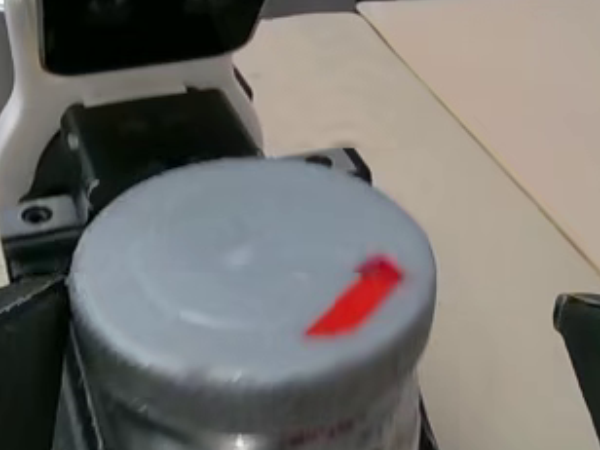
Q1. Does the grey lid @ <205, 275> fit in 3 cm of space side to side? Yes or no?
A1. no

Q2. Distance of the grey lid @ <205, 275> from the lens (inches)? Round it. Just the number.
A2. 4

